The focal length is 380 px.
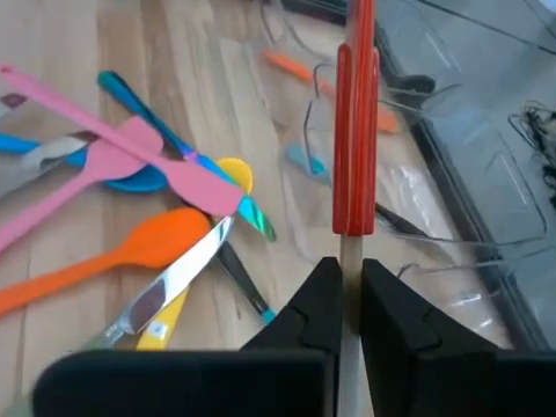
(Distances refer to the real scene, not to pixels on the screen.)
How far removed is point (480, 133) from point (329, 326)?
1.518ft

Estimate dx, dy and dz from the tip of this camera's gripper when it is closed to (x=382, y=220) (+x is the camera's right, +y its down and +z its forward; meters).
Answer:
(0.100, -0.005, 0.318)

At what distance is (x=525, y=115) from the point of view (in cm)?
297.5

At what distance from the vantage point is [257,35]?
511 mm

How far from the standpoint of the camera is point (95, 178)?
0.302 metres

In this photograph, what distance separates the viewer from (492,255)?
44.5cm

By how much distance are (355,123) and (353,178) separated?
15mm

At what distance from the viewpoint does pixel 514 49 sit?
3.712 m

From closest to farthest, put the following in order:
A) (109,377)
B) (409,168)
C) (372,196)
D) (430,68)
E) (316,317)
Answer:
1. (109,377)
2. (316,317)
3. (372,196)
4. (409,168)
5. (430,68)

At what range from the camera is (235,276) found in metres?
0.312

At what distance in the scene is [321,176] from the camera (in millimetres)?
422

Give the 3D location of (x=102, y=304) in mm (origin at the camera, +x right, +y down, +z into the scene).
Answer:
(-121, 66, 273)

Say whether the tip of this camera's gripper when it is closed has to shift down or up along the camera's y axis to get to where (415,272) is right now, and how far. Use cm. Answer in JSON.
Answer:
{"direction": "down", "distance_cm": 5.2}

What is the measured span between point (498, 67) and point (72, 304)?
12.850 ft

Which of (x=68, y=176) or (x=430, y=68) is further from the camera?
(x=430, y=68)

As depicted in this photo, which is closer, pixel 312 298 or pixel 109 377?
pixel 109 377

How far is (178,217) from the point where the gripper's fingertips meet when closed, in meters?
0.222

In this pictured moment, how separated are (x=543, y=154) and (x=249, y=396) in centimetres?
345.0

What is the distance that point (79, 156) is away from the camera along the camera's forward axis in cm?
30.7

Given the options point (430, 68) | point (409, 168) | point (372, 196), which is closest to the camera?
point (372, 196)

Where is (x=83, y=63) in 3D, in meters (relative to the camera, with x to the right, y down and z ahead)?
(-0.183, -0.138, 0.376)

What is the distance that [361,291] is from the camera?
0.292 ft

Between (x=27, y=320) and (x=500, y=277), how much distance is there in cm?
46.4

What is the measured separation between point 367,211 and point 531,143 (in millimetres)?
3362

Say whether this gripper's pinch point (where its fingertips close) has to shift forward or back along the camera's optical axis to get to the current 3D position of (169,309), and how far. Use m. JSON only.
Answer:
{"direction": "forward", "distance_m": 0.170}

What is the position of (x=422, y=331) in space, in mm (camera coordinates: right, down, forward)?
(25, 21, 63)

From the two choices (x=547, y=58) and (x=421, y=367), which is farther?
(x=547, y=58)
